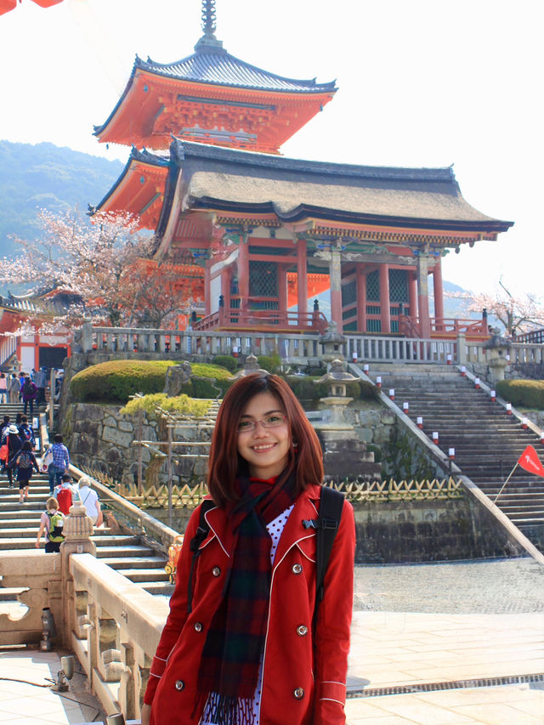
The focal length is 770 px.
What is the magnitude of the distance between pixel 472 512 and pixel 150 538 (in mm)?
6979

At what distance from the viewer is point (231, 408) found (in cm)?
318

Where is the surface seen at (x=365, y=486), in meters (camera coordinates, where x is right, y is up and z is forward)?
(2.08, -2.75, 17.17)

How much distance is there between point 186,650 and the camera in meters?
2.85

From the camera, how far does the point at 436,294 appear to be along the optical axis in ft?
90.6

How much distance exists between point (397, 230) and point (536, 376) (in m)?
6.39

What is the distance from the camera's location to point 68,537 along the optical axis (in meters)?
7.61

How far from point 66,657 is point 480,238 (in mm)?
22524

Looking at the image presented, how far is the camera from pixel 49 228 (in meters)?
35.3

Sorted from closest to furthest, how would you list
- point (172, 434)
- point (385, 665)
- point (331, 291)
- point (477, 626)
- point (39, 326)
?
1. point (385, 665)
2. point (477, 626)
3. point (172, 434)
4. point (331, 291)
5. point (39, 326)

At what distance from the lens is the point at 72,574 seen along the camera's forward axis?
7379 millimetres

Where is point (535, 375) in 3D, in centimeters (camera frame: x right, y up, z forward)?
(828, -40, 2438)

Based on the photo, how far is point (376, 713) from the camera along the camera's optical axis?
5109 millimetres

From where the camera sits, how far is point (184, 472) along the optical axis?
17.2 metres

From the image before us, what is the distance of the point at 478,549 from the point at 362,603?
18.6 ft

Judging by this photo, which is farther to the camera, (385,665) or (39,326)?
(39,326)

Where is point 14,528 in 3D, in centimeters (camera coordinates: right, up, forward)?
(-463, -298, 1391)

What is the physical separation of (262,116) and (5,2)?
107ft

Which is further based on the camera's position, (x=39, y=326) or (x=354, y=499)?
(x=39, y=326)

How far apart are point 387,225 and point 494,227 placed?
12.4 ft

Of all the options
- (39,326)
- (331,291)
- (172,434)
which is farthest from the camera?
(39,326)

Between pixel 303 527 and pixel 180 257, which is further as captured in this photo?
pixel 180 257

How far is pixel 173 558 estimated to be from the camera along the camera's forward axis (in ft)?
37.4
